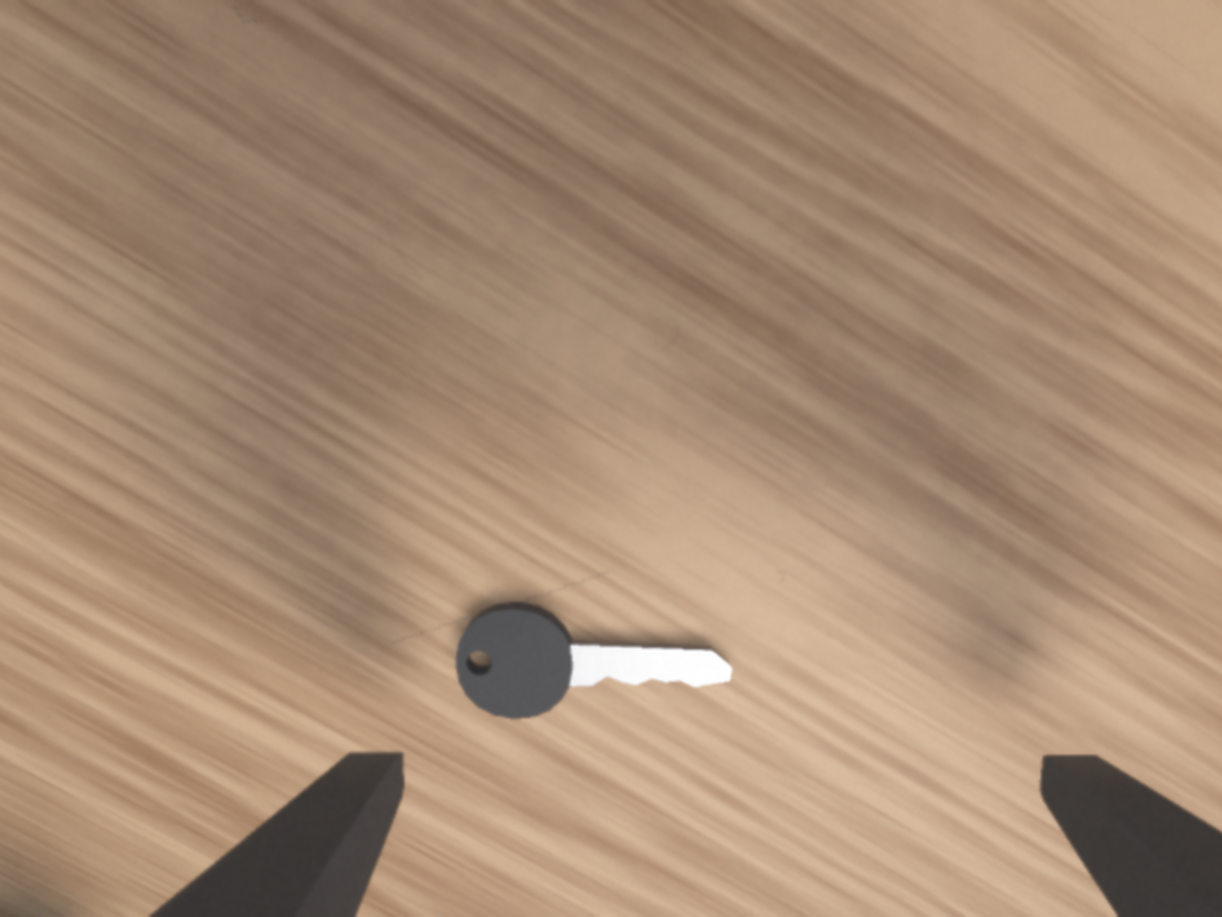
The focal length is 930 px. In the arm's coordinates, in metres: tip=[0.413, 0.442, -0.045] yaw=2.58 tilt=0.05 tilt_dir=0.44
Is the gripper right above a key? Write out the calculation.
Key: pixel (562, 661)
Where the gripper would land: (717, 710)
Offset right in the image ≈ -0.024 m
Offset up in the image ≈ 0.010 m
Image right, in the arm's axes = (cos(yaw), sin(yaw)) = (cos(2.58), sin(2.58)) = (-0.846, 0.533)
Image up, in the arm's axes = (-sin(yaw), cos(yaw)) = (-0.533, -0.846)
Move = offset right * image right + offset up * image up = -0.024 * (-0.846, 0.533) + 0.010 * (-0.533, -0.846) = (0.015, -0.021) m
Target = tip + move = (0.413, 0.442) + (0.015, -0.021) = (0.428, 0.421) m
Length of the move = sqrt(0.015^2 + (-0.021)^2) = 0.026 m
Lined up (within 0.02 m)? 0.026 >= 0.02, so no
